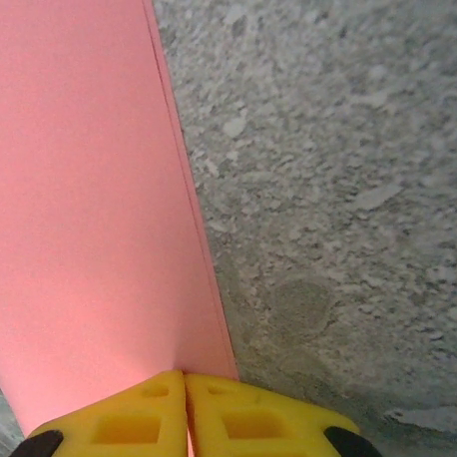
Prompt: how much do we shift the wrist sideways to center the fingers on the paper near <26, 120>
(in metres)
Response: Left 0.036 metres

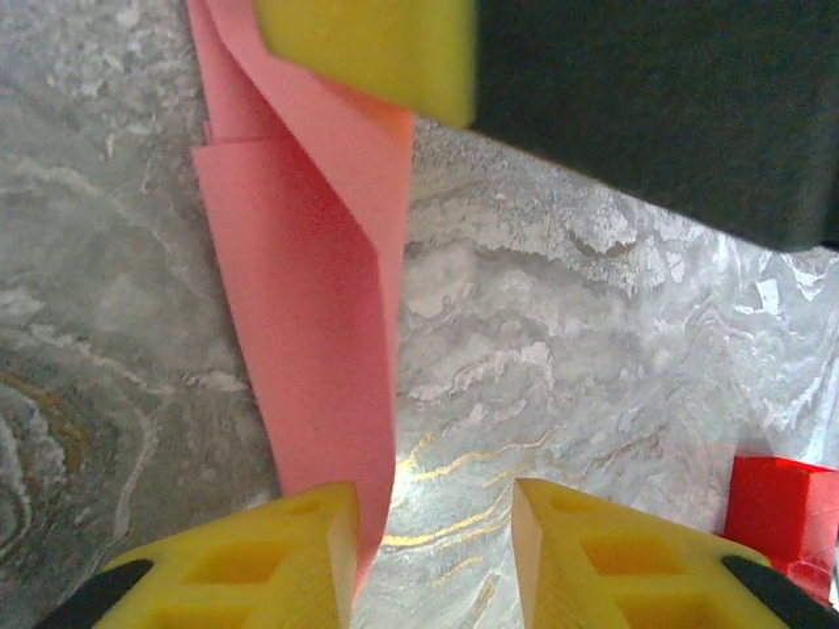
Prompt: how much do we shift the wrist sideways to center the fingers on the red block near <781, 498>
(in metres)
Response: Right 0.164 metres

